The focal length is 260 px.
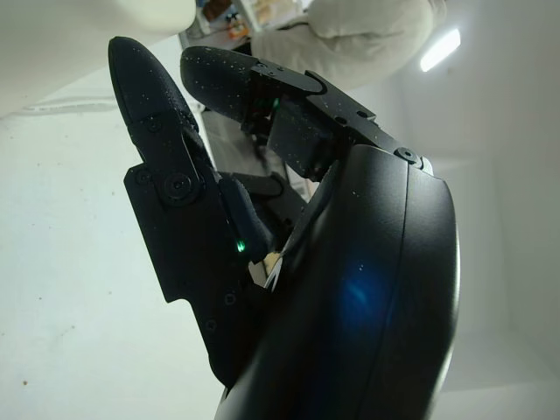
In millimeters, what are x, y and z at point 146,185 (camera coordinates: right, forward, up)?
(-36, 76, 6)

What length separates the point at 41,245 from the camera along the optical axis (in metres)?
0.224

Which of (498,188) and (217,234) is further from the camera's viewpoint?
(498,188)

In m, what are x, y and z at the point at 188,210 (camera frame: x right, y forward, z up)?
(-0.024, 0.076, -0.001)

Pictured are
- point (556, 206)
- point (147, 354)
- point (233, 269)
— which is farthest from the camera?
point (556, 206)

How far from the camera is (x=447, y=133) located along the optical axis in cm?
237.7

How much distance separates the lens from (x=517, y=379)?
2210mm

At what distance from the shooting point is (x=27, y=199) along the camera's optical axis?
220mm

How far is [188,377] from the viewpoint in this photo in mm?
362

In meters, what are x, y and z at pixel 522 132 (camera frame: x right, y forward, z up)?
(1.940, 1.979, 0.561)

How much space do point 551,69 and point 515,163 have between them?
0.692 m

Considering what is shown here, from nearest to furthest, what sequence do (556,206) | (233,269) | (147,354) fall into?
(233,269), (147,354), (556,206)

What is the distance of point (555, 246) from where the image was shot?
1976 mm

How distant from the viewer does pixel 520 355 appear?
2282 millimetres

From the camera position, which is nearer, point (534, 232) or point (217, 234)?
point (217, 234)

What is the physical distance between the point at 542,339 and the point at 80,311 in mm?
3357

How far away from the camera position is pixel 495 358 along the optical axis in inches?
92.91

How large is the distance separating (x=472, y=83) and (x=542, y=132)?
631 mm

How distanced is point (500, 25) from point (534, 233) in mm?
1633

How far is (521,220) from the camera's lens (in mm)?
2125

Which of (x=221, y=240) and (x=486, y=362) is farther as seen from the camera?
(x=486, y=362)

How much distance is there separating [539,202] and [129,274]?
111.30 inches

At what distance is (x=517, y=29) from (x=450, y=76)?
515 mm
